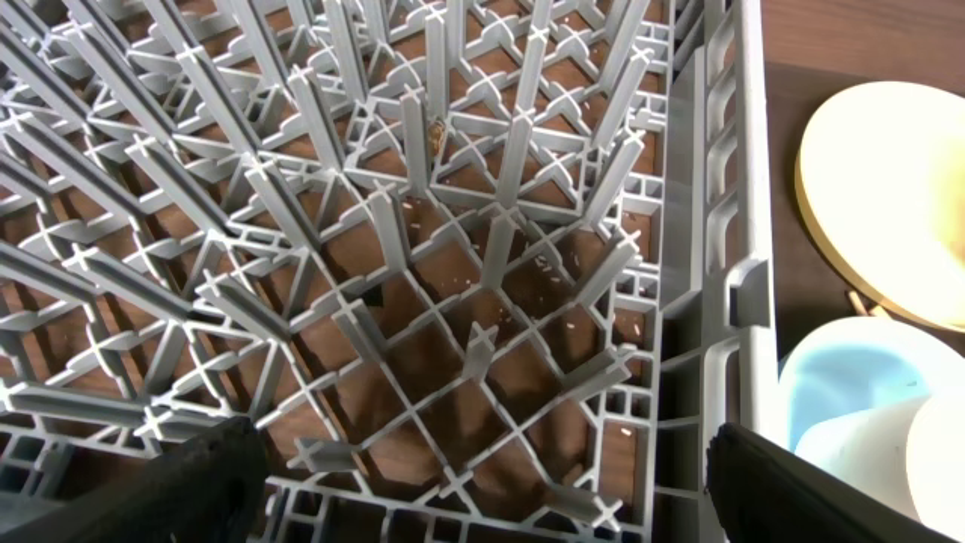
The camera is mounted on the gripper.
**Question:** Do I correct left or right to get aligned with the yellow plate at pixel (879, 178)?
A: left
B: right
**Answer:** B: right

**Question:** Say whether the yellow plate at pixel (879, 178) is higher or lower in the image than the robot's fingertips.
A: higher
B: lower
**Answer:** A: higher

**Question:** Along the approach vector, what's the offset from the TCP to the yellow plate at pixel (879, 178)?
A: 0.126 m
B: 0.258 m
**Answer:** B: 0.258 m

